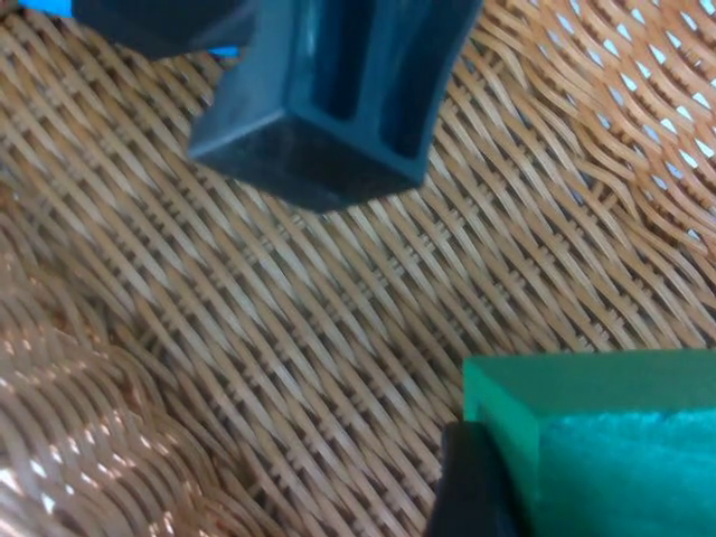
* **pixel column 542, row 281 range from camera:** 18.6 centimeters.
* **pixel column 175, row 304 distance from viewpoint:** 18.2 centimeters.
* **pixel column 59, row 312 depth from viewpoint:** 17.3 centimeters.
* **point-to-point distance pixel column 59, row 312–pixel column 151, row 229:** 3.1 centimeters.
